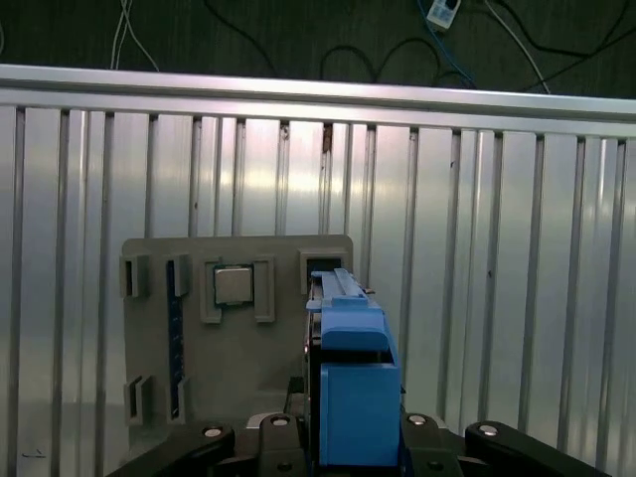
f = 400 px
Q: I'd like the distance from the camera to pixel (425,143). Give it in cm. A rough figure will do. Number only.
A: 37
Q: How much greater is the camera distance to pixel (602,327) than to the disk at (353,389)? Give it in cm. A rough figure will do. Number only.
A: 27
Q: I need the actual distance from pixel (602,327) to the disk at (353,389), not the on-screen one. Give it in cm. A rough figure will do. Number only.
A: 38
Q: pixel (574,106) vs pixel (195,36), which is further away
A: pixel (195,36)
